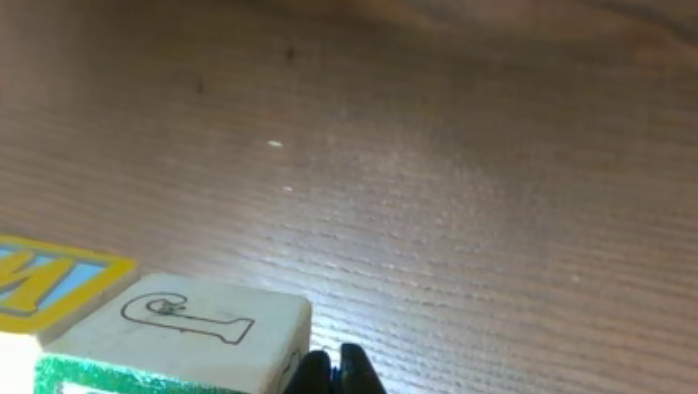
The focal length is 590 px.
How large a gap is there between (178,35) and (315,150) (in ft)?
0.237

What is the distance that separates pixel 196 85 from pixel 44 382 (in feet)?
0.557

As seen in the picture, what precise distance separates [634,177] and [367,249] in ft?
0.308

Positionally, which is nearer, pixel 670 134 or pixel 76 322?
pixel 76 322

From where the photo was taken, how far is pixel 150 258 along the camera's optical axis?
0.230 meters

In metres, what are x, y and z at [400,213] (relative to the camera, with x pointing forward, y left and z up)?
(0.214, -0.018, -0.006)

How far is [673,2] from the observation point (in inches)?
7.80

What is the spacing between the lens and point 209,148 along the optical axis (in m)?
0.225

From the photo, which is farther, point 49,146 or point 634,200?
point 49,146

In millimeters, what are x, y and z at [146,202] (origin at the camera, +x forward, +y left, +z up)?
(230, 81, -2)

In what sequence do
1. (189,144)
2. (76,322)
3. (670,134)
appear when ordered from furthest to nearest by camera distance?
(189,144) → (670,134) → (76,322)

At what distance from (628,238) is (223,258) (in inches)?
5.70

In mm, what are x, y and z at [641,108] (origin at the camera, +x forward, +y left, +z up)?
(200, -98, 30)

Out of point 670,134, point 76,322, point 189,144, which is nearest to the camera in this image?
point 76,322

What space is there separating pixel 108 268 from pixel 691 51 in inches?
7.66

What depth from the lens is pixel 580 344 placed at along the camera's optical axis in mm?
205

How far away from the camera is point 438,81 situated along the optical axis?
211 mm

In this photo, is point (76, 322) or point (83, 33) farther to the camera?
point (83, 33)

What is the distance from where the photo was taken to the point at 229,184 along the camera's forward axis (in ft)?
0.734

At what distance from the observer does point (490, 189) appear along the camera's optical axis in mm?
209

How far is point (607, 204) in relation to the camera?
0.665 feet

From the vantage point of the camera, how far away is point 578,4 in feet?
0.665
